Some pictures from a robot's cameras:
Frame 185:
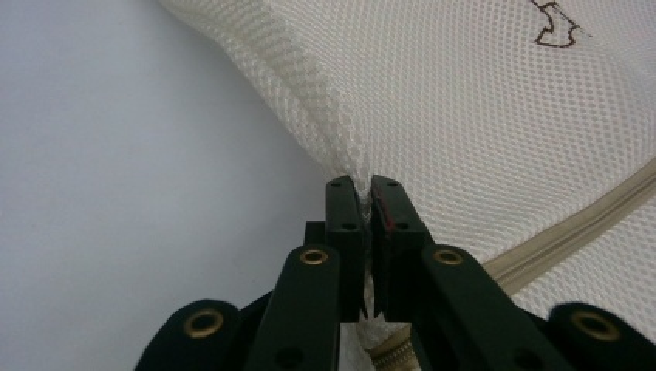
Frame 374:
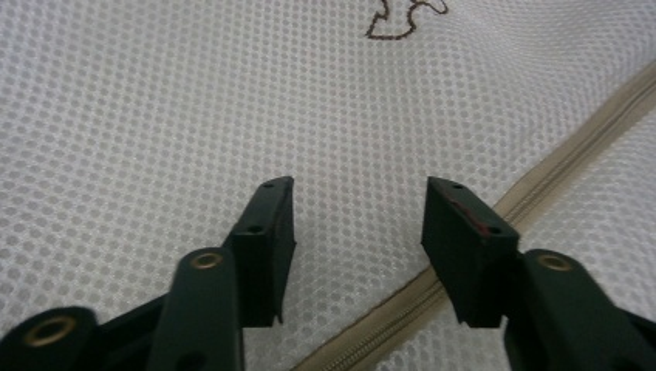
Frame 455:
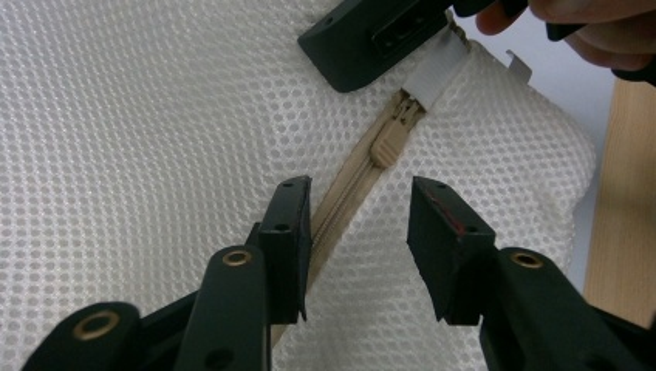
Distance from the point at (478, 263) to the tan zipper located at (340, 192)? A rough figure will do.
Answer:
Approx. 7 cm.
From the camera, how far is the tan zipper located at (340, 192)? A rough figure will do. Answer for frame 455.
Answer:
Approx. 13 cm.
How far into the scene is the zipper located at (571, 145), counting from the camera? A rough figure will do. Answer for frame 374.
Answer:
Approx. 16 cm.
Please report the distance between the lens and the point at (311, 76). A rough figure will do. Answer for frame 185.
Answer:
Approx. 13 cm.
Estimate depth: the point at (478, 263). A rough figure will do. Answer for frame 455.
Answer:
Approx. 7 cm.
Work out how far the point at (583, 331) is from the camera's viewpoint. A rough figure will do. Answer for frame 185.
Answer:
Approx. 6 cm.
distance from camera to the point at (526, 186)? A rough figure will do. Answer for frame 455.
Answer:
Approx. 14 cm.
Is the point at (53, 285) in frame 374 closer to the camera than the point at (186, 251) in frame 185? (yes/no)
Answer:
Yes.
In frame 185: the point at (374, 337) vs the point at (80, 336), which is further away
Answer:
The point at (80, 336).
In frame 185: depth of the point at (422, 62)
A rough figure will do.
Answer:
Approx. 21 cm.
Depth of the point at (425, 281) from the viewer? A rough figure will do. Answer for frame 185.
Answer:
Approx. 7 cm.
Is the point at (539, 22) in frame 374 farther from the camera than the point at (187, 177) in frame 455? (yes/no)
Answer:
Yes.
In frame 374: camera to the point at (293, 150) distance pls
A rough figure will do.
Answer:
Approx. 16 cm.
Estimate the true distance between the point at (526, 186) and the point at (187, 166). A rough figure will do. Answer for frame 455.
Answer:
Approx. 14 cm.
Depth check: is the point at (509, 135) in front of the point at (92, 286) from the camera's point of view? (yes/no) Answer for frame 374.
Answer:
No.
